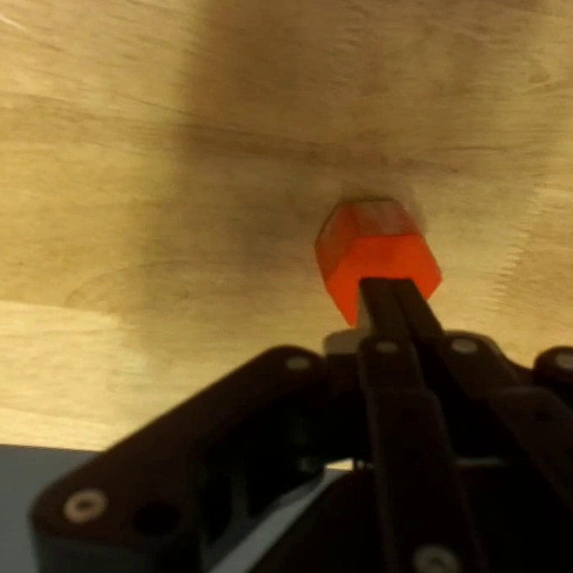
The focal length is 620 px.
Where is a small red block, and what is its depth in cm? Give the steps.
Position in the image: (382, 254)
Edges: (320, 272), (424, 236)
Size in pixels = √((424 − 320)² + (272 − 236)²) = 110 px
Physical size ≈ 3.5 cm
Depth = focal length × physical size ÷ size in pixels = 620 × 3.5 ÷ 110 = 19.7 cm
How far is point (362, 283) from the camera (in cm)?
16.2
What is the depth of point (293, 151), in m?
0.209
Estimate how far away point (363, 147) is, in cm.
21.0
